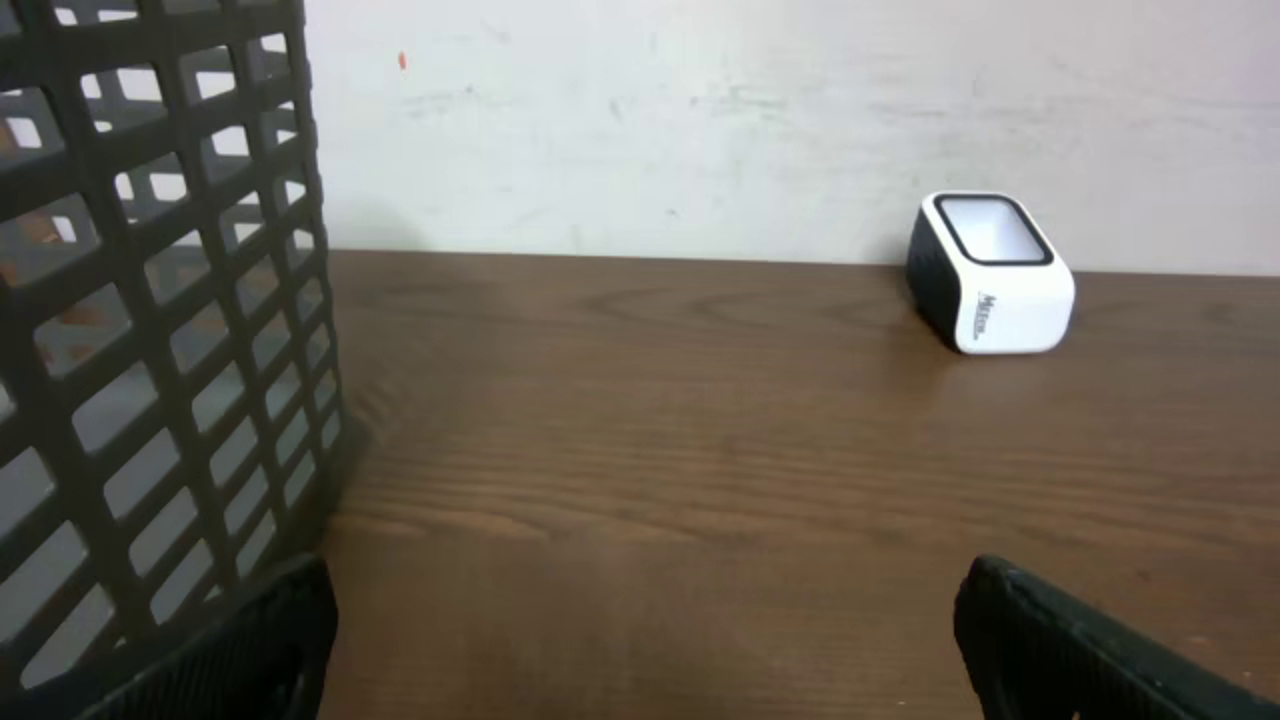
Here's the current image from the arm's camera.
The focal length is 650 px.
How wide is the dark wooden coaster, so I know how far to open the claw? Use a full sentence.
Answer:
I don't see the dark wooden coaster anywhere in the frame.
